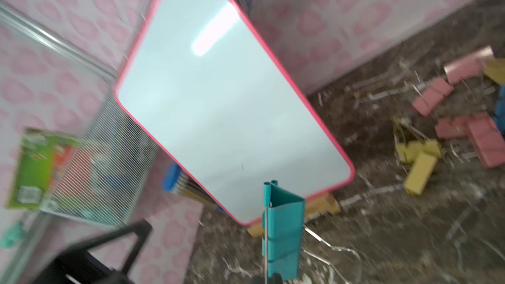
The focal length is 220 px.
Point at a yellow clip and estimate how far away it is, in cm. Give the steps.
Position in the image: (424, 165)
Endpoints: (410, 193), (429, 154)
Size in the image = sqrt((429 - 410)^2 + (193 - 154)^2) = 43 px
Real size: about 5.5 cm
Distance from the camera = focal length * real size / size in the image = 220 * 5.5 / 43 = 28.1 cm
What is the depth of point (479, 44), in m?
0.316
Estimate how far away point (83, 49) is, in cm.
64.9
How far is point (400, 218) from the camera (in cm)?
31.0
